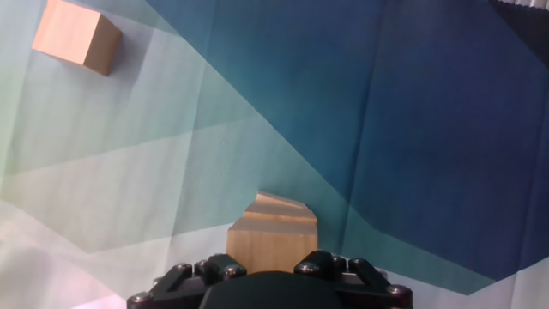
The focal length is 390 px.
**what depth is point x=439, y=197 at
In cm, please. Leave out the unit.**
48.0

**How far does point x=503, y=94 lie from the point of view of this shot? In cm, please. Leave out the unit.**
48.5

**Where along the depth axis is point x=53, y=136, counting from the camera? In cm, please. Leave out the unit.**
47.7

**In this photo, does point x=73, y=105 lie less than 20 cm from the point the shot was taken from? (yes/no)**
no

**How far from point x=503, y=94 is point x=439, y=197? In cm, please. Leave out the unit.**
15.1

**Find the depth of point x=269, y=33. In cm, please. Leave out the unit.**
48.4

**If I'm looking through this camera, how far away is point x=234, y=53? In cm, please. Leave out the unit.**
48.3

